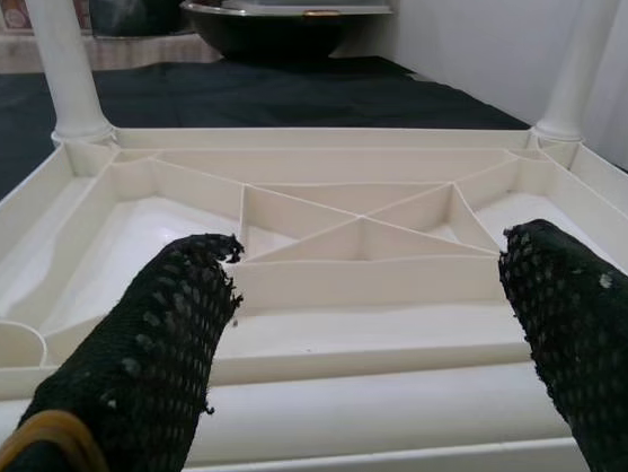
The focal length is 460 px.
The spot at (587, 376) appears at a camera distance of 7 cm.
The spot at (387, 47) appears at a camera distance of 91 cm.
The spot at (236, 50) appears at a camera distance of 88 cm.
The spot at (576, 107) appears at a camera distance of 42 cm.
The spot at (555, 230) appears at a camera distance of 9 cm.
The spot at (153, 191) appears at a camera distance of 36 cm.
